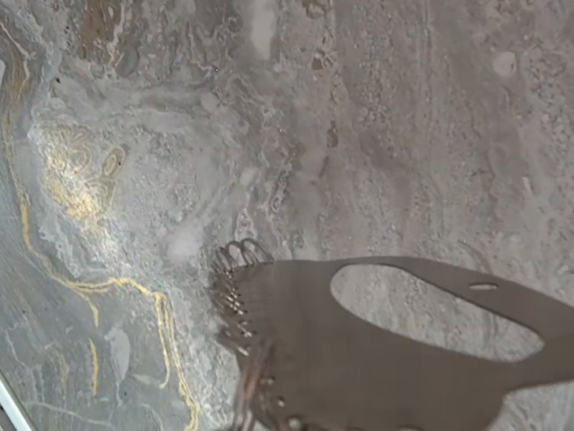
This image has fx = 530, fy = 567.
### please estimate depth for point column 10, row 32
Close to 27.1 centimeters.

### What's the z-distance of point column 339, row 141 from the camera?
Roughly 26.8 centimeters from the viewpoint.

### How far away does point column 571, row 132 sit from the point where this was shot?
Approximately 26.2 centimeters.

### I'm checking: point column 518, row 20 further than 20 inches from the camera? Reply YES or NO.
NO

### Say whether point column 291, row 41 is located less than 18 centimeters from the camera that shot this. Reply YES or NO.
NO

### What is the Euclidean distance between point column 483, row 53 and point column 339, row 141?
Close to 7.4 centimeters.

